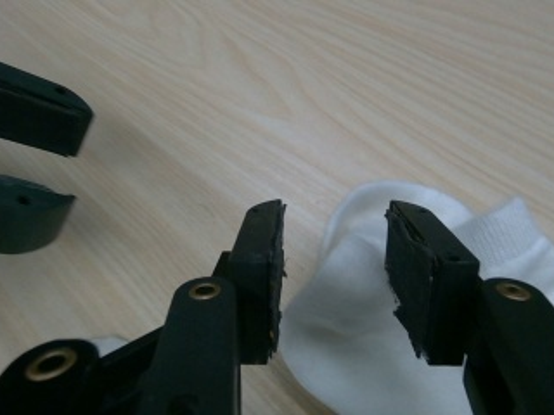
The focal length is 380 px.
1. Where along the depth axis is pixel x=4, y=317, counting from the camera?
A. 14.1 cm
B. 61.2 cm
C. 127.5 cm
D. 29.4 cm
A
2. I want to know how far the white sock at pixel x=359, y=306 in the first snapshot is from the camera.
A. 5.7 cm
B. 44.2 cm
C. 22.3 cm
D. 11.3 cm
D
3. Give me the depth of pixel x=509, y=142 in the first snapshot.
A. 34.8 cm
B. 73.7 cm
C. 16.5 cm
C
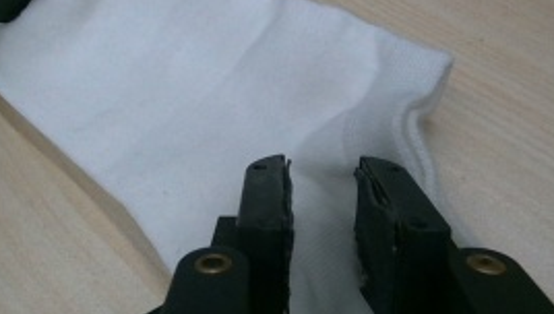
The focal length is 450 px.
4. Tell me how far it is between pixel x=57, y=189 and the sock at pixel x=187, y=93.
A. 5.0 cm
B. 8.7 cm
A
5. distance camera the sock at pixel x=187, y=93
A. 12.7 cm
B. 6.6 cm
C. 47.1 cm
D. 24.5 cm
A
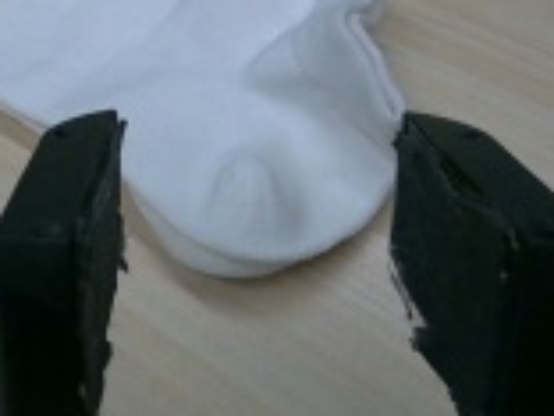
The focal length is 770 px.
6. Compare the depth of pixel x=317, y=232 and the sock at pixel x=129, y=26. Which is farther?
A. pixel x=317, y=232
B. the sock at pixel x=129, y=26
B
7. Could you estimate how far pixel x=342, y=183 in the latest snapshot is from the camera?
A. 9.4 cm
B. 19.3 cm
B
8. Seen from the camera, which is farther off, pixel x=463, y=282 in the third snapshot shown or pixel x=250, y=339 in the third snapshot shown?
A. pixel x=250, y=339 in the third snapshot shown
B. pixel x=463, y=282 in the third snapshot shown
A
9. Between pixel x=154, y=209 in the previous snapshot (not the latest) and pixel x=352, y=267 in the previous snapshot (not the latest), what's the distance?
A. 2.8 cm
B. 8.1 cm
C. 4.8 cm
C
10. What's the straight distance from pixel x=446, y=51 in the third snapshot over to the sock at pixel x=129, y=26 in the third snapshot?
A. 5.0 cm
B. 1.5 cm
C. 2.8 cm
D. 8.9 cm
D
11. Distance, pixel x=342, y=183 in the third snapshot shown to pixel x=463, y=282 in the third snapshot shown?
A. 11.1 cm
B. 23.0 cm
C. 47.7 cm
A
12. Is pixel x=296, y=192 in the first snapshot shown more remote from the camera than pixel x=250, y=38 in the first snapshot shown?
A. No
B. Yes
A
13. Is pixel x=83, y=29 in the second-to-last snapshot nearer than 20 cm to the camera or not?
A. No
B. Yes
B
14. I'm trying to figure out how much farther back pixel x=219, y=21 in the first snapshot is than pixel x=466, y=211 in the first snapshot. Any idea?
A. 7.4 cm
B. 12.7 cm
A
